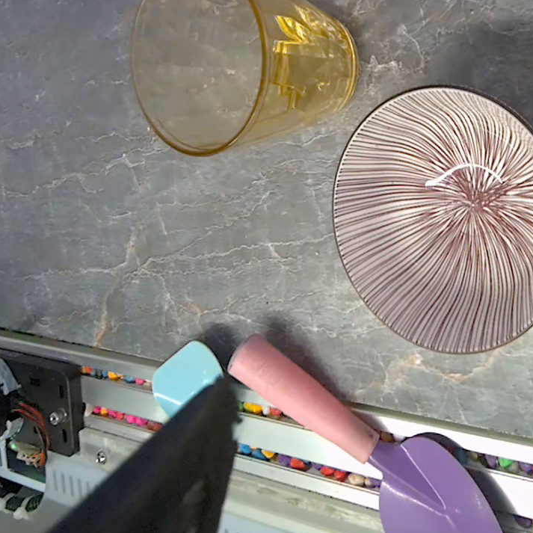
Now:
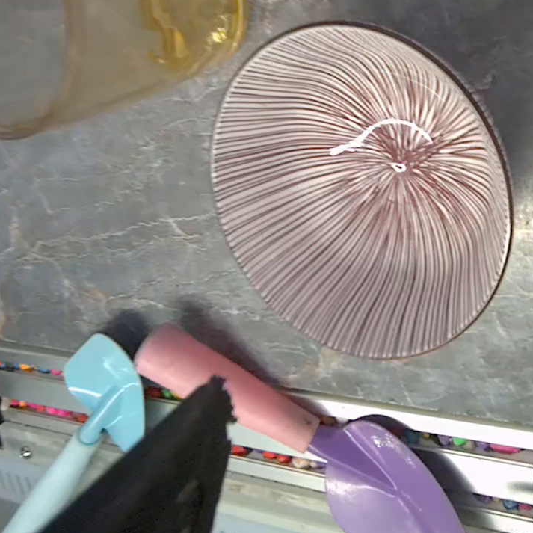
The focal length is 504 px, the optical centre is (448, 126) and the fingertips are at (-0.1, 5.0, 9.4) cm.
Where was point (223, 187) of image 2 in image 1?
[339, 207]
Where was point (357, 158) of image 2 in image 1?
[438, 195]
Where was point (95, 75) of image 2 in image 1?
[267, 113]
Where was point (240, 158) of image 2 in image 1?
[353, 186]
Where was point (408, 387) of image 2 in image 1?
[463, 405]
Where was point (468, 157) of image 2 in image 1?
[531, 198]
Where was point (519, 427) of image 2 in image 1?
out of view
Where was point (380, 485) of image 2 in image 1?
[430, 503]
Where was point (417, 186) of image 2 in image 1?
[486, 221]
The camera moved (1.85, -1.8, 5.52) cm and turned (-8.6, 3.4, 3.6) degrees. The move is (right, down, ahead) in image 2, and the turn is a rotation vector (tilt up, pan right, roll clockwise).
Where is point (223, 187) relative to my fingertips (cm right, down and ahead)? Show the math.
Match in image 1: (339, 207)
Lens distortion: small
Corrected for the turn = (339, 207) rotated by (8.6, -3.4, -3.6) degrees = (312, 139)
Disparity in x = 312 - 223 = 89 px
Pixels from centre = 312 - 448 = -136 px
Depth = (focal length · move right - pixels from centre · move ahead) / disparity = (504 · 1.85 - (-136) · 5.52) / 89 = (932.4 - (-750.72)) / 89 = 1683.12 / 89 = 18.9 cm
Right of the camera = (x - centre x) · depth / focal length = (223 - 448) · 18.9 / 504 = -8.4 cm
Down from the camera = (y - centre y) · depth / focal length = (187 - 126) · 18.9 / 504 = 2.3 cm
Offset = (right, down, depth) - fingertips = (-8.4, 2.3, 18.9) - (-0.1, 5.0, 9.4) = (-8.3, -2.7, 9.5) cm
Is that point where the fingertips would close? no
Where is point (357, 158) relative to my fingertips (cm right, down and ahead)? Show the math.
Match in image 1: (438, 195)
Lens distortion: small
Corrected for the turn = (438, 195) rotated by (8.6, -3.4, -3.6) degrees = (410, 120)
Disparity in x = 410 - 357 = 53 px
Pixels from centre = 410 - 448 = -38 px
Depth = (focal length · move right - pixels from centre · move ahead) / disparity = (504 · 1.85 - (-38) · 5.52) / 53 = (932.4 - (-209.76)) / 53 = 1142.16 / 53 = 21.6 cm
Right of the camera = (x - centre x) · depth / focal length = (357 - 448) · 21.6 / 504 = -3.9 cm
Down from the camera = (y - centre y) · depth / focal length = (158 - 126) · 21.6 / 504 = 1.4 cm
Offset = (right, down, depth) - fingertips = (-3.9, 1.4, 21.6) - (-0.1, 5.0, 9.4) = (-3.8, -3.6, 12.2) cm
Is that point where the fingertips would close? no
